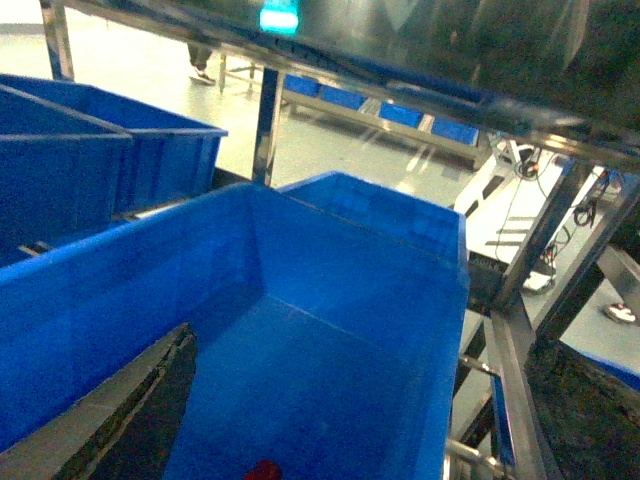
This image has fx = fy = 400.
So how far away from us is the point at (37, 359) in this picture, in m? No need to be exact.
0.33 metres.
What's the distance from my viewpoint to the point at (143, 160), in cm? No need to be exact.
80 centimetres.
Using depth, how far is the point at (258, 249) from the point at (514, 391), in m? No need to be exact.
0.47 metres.
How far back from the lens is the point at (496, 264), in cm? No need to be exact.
91 centimetres.
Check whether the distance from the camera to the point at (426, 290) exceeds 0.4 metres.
Yes.
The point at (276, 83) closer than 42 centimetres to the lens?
No.
